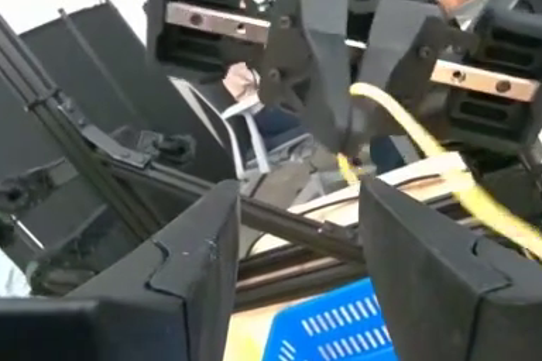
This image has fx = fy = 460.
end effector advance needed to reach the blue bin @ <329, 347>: 0.181 meters
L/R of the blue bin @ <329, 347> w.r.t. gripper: right
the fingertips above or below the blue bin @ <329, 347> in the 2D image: above
